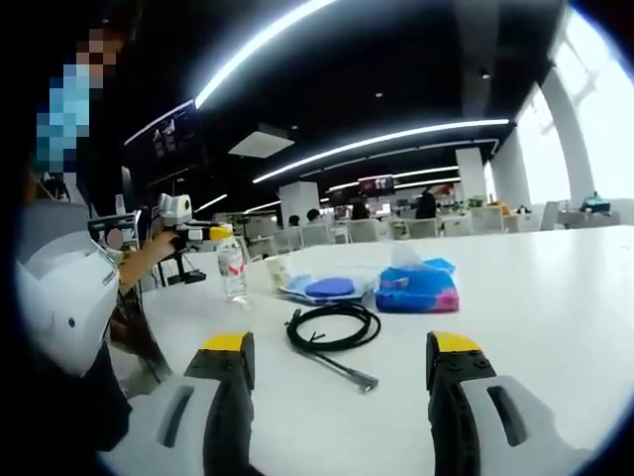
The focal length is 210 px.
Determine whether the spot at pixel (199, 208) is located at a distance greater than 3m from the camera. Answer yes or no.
Yes

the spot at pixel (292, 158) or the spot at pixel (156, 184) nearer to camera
spot at pixel (156, 184)

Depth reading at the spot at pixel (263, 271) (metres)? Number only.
0.83

